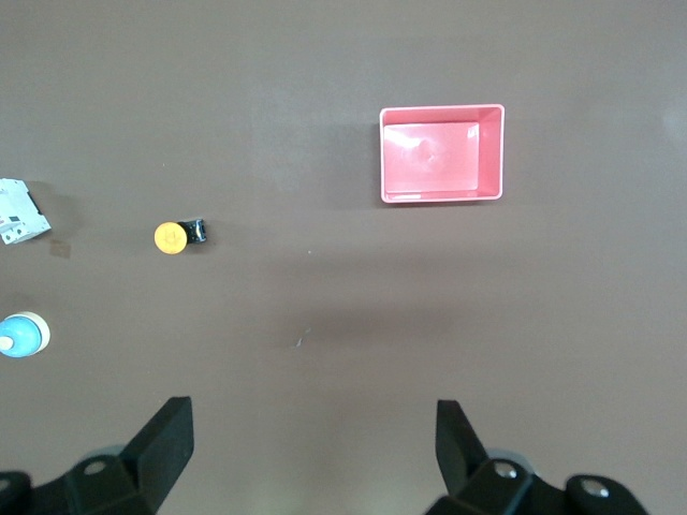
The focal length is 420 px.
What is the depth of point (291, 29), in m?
0.53
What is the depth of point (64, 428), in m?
0.63
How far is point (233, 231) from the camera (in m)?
0.58
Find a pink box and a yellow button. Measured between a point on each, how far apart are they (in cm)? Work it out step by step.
Pink box: at (442, 150), depth ≈ 55.4 cm
Yellow button: at (170, 235), depth ≈ 50.3 cm
Difference across the image ≈ 36.2 cm
Depth difference = 55.4 − 50.3 = 5.1 cm
Distance = √(difference across the image² + depth difference²) = √(36.2² + 5.1²) = 36.6 cm
